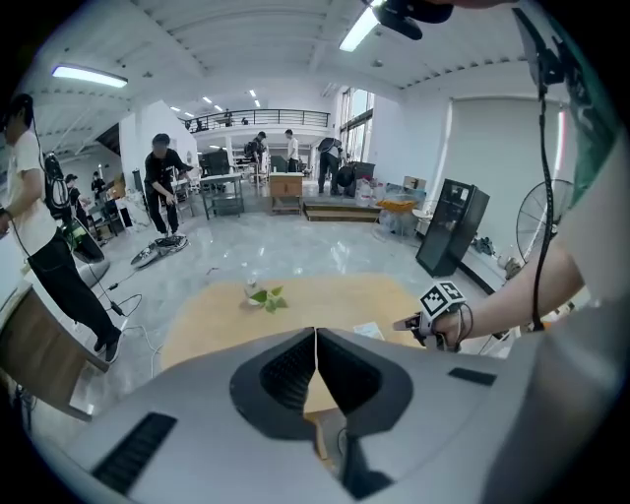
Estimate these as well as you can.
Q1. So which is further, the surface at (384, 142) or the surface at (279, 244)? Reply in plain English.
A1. My answer is the surface at (384, 142).

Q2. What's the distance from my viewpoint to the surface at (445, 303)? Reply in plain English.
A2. Estimated at 0.26 meters.

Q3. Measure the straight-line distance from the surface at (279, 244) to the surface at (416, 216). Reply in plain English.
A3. Somewhere around 2.14 meters.

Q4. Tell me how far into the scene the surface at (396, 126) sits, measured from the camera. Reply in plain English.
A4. Estimated at 2.55 meters.

